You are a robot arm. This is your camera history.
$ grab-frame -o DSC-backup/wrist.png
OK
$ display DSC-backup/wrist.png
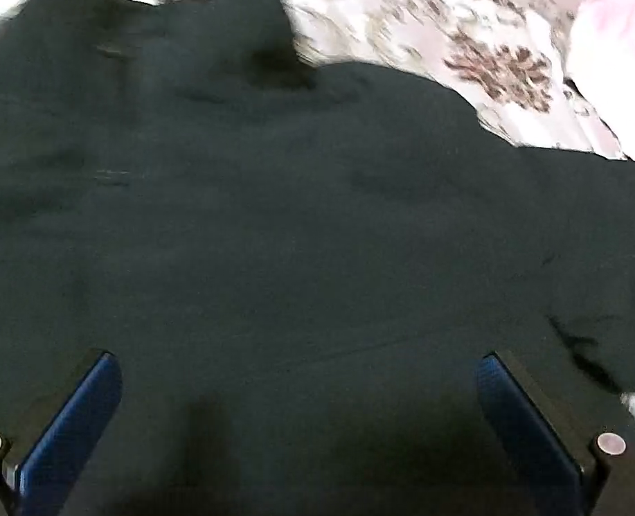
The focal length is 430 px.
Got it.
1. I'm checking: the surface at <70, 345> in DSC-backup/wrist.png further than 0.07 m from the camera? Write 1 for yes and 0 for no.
1
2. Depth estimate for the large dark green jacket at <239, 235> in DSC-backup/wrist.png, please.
The depth is 0.197 m.
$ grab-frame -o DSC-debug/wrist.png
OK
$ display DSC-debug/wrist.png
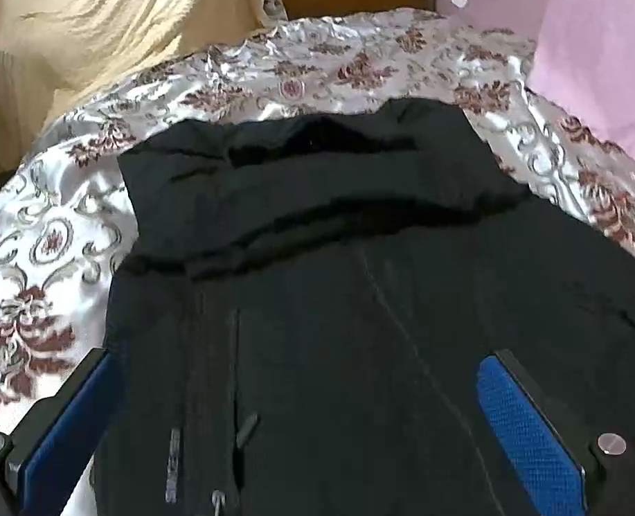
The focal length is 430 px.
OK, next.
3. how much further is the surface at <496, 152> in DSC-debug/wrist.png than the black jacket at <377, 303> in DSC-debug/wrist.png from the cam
I'd say 0.286 m.
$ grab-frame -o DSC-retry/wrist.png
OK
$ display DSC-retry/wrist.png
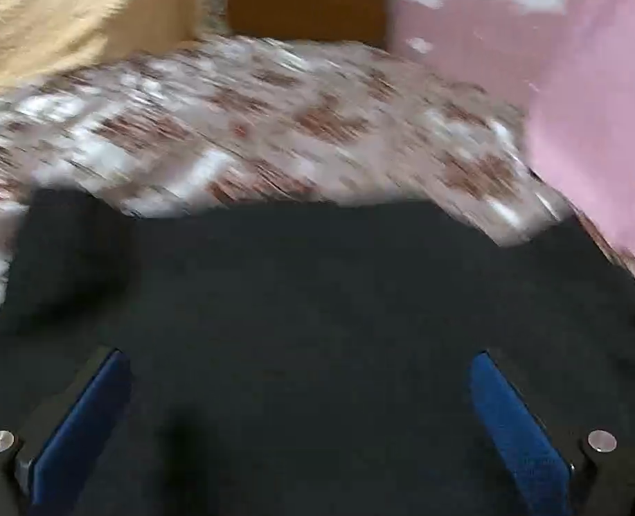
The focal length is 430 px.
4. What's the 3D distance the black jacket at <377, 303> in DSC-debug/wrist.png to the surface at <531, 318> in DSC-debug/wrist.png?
Straight line: 0.132 m.
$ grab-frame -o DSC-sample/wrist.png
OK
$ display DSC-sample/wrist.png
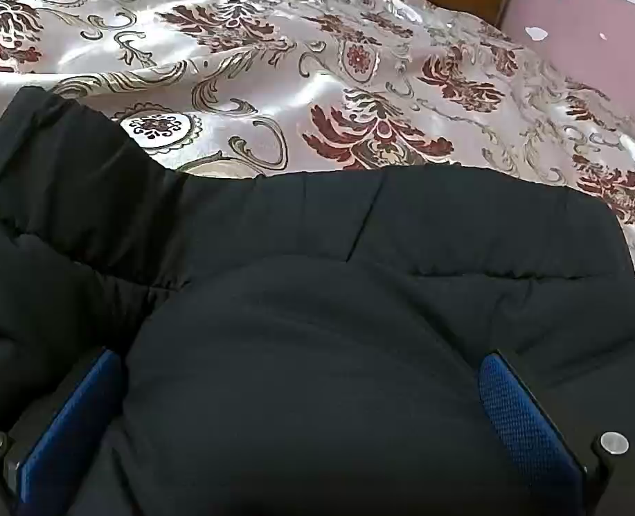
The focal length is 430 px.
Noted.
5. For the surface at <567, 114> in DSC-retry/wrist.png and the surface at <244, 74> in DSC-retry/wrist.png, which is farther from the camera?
I'd go with the surface at <244, 74> in DSC-retry/wrist.png.
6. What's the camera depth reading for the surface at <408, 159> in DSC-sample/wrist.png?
0.372 m.
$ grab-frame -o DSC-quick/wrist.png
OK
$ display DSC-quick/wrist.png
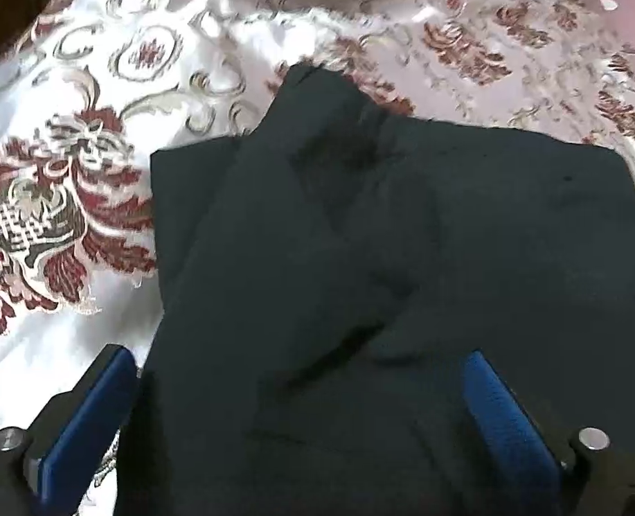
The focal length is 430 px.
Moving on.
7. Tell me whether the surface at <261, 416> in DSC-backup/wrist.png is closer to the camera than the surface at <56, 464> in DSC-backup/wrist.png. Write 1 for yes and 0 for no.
0
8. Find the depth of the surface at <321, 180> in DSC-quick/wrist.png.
It's roughly 0.175 m from the lens.
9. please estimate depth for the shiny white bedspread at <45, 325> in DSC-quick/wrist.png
About 0.164 m.
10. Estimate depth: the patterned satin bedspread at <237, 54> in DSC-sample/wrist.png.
It's roughly 0.335 m from the lens.
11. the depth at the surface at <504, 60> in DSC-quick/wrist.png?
Close to 0.599 m.
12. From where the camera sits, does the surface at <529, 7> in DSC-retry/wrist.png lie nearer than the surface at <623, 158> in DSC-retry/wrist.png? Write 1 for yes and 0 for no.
0
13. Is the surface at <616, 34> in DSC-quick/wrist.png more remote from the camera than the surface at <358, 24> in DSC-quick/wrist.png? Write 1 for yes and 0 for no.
1
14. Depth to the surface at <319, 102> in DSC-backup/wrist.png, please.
About 0.266 m from the camera.
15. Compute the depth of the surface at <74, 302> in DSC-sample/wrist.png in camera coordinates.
Maybe 0.114 m.
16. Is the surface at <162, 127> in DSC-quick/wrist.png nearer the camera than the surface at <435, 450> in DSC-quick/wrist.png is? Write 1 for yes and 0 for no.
0
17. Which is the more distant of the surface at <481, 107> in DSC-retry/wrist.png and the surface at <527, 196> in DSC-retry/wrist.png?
The surface at <481, 107> in DSC-retry/wrist.png, I'd say.
